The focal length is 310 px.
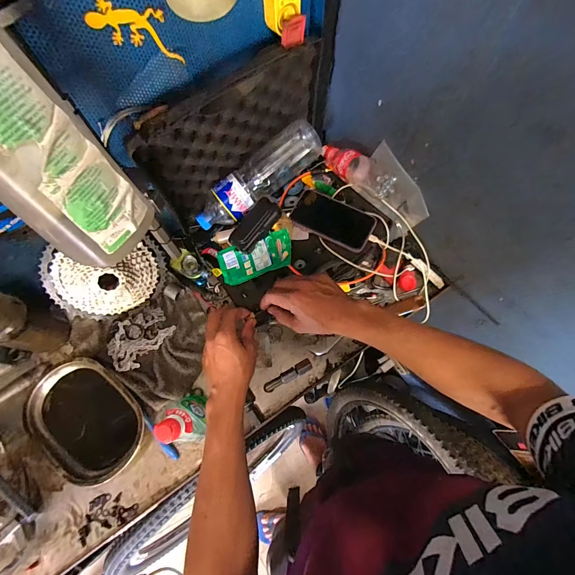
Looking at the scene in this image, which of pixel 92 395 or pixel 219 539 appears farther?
pixel 92 395

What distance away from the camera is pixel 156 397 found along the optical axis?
1.852 ft

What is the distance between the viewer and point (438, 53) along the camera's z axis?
0.395 metres

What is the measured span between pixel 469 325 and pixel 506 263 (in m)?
0.189

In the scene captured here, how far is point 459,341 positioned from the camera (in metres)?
0.390

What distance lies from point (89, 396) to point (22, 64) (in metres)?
0.767

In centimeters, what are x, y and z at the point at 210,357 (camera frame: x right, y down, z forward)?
(-11.2, 10.2, 45.4)

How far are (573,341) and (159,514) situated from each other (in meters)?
0.849

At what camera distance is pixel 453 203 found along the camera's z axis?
1.667ft

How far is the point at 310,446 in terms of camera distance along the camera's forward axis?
1268mm

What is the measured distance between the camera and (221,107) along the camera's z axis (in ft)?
1.532

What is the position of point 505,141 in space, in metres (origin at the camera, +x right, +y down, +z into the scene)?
(0.270, -0.180, 0.384)

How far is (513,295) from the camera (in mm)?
514

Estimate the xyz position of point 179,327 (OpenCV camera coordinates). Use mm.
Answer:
(-211, 78, 608)

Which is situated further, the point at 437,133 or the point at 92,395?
the point at 92,395

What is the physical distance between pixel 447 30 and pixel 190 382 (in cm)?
64.4

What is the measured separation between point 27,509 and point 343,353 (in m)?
0.572

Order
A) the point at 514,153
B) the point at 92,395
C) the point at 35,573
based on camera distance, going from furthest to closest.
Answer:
the point at 92,395
the point at 35,573
the point at 514,153

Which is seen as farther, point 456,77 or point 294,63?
point 294,63

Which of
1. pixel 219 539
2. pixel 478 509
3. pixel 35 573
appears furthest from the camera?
pixel 35 573

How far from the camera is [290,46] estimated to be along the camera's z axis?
44.7cm

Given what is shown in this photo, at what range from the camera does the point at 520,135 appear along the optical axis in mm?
365

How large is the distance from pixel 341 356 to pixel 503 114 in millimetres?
427
